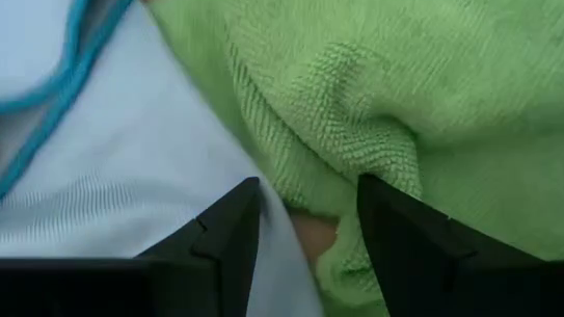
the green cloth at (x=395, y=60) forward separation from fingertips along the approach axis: 0.8 cm.
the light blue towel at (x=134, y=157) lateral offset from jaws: Left by 6.2 cm.
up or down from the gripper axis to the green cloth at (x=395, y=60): Up.
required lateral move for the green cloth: Right.
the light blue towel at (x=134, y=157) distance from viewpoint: 12.2 cm.
